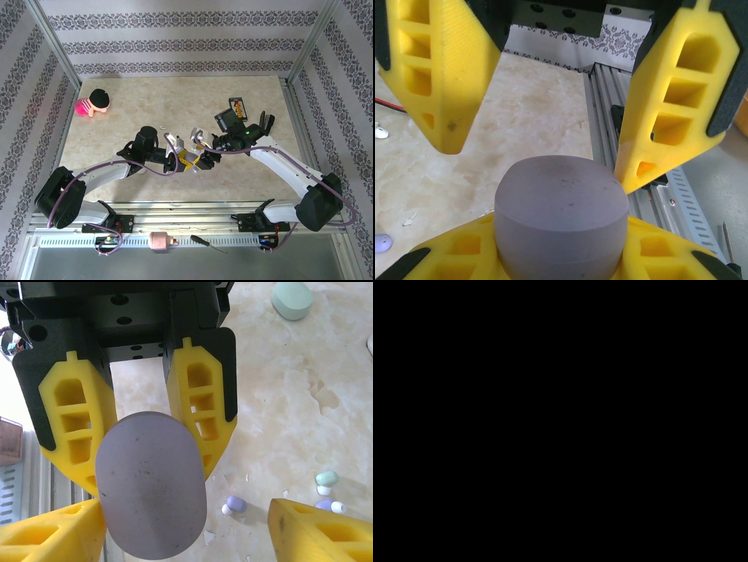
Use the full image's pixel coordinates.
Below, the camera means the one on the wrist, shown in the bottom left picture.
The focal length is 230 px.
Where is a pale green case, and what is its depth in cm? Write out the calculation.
Location: (291, 298)
Endpoints: (271, 301), (312, 301)
Apparent size = 312 - 271 = 41 px
True size ≈ 5.3 cm
Distance from the camera = focal length * true size / apparent size = 230 * 5.3 / 41 = 29.7 cm
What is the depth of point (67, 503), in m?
0.289
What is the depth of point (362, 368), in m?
0.282
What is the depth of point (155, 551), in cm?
9.0
